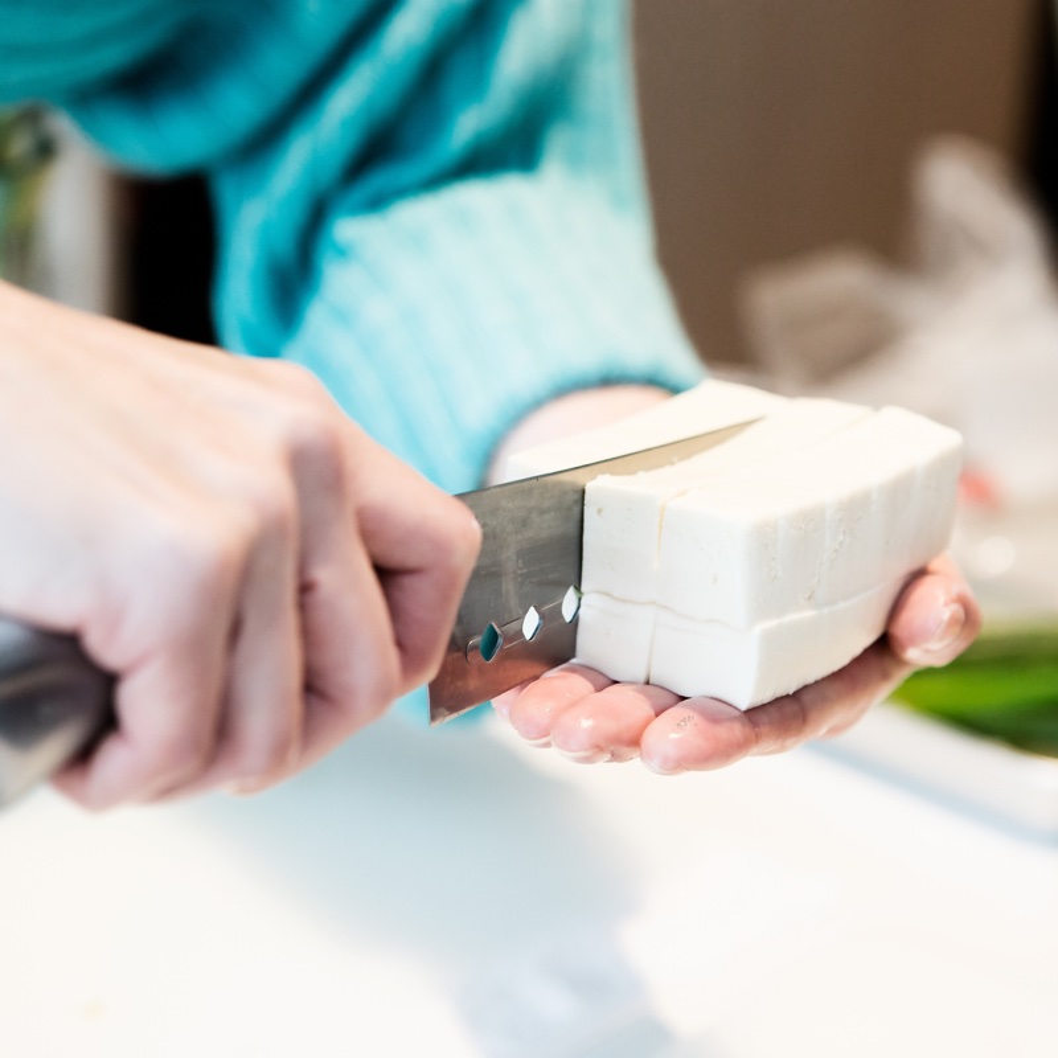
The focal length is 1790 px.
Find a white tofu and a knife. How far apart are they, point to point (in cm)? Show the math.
White tofu: pixel (811, 523), depth ≈ 42.7 cm
Knife: pixel (532, 577), depth ≈ 42.6 cm
Difference across the image ≈ 6.8 cm
Depth difference = 42.7 − 42.6 = 0.1 cm
Total distance = √(difference across the image² + depth difference²) = √(6.8² + 0.1²) = 6.8 cm
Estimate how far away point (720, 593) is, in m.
0.423
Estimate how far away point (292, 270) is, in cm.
57.4
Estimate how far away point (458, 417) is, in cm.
50.7
